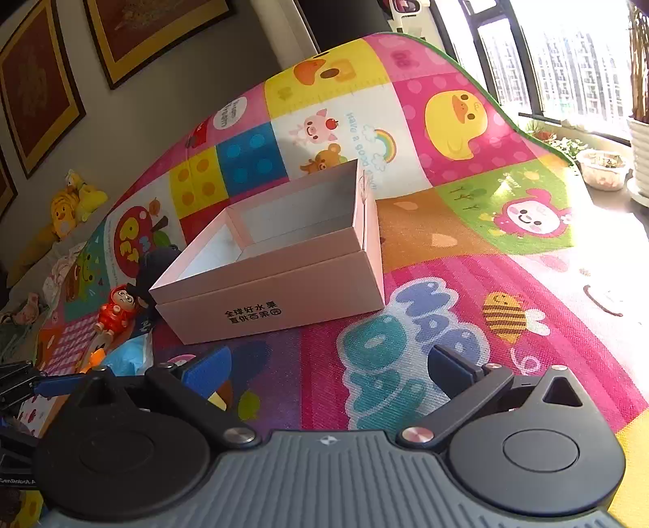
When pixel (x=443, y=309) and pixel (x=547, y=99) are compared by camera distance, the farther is pixel (x=547, y=99).
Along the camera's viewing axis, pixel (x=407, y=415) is 14.1 cm out.
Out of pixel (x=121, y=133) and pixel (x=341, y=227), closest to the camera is pixel (x=341, y=227).
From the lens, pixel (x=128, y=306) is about 37.2 cm away.
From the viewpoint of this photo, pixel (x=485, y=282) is 20.8 cm away.
